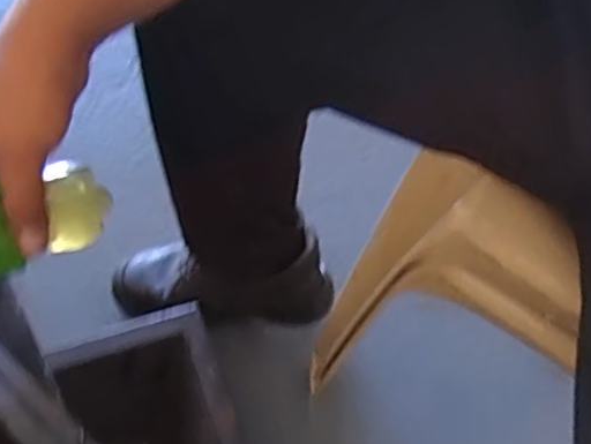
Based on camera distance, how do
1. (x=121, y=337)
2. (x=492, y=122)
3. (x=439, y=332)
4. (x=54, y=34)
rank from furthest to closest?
(x=439, y=332), (x=121, y=337), (x=492, y=122), (x=54, y=34)

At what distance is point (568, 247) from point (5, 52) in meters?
0.38

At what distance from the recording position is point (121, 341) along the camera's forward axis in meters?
0.76

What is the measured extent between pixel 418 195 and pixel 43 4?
0.33 m

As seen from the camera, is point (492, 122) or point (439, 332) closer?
point (492, 122)

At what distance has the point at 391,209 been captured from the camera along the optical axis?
24.08 inches

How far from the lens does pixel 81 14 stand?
0.38m

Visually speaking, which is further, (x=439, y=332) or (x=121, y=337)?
(x=439, y=332)

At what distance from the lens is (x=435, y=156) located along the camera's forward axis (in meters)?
0.55

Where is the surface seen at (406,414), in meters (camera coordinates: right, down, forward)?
(0.145, 0.255, 0.890)

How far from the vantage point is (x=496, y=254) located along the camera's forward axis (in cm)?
49.5

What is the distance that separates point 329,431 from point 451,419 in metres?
0.16

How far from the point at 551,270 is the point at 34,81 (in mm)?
354

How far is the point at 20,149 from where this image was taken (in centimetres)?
37.7

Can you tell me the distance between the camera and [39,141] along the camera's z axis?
0.39 meters

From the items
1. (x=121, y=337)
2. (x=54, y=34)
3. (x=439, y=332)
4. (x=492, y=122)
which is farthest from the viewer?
(x=439, y=332)

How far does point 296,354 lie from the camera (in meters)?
0.91

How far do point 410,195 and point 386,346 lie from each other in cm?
37.4

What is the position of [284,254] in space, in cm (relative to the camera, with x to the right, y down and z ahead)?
(-1.4, 4.1, 80.6)

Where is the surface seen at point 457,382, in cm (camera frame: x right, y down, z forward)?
(21.0, 21.3, 89.9)

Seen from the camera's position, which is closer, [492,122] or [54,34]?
[54,34]

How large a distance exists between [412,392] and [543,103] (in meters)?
0.46

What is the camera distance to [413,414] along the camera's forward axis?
0.89m
